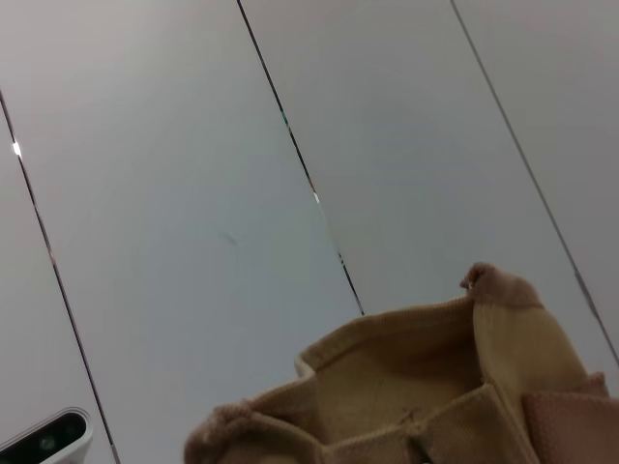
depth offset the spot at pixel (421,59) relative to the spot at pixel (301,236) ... -23.5 centimetres
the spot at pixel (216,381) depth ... 80.4 centimetres
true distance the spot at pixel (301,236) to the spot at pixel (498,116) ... 39.2 centimetres
